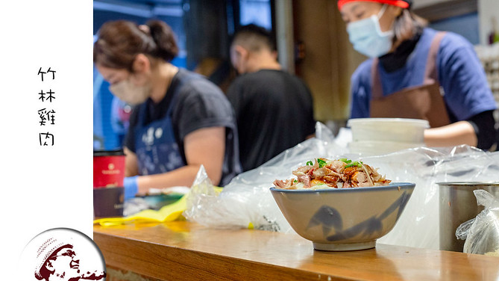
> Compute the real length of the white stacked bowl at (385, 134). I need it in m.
0.120 metres
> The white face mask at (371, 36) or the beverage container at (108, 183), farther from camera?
the white face mask
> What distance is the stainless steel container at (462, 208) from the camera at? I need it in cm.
98.3 centimetres
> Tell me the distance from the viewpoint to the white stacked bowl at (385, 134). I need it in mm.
1287 millimetres
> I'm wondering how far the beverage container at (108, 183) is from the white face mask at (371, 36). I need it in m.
0.885 metres
